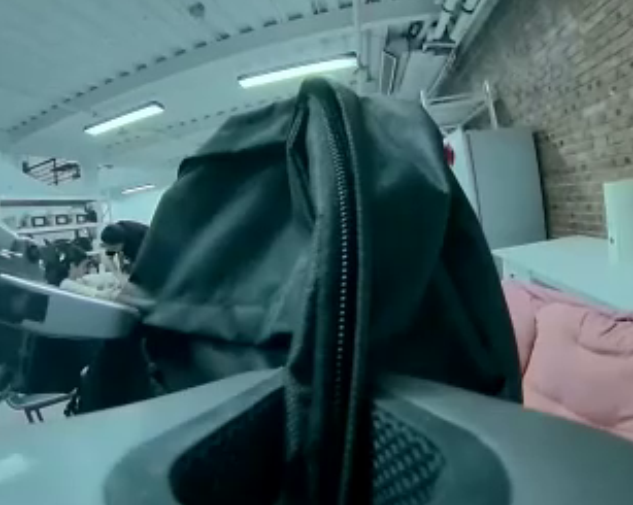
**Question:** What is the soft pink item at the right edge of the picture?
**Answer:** A padded cushion or seat

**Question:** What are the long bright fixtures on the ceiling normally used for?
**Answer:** They are used to light up the room.

**Question:** What's the camera depth reading for pixel (343,316)? (in inches) Answer in JSON.
**Answer:** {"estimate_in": 3.8}

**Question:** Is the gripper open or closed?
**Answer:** Closed or nearly closed

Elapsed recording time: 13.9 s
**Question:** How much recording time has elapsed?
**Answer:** The elapsed recording time is 13.9 seconds.

**Question:** Determine whether the backpack at pixel (330,365) is located at a distance greater than 2.7 inches from the camera. Answer in JSON.
**Answer:** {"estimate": true}

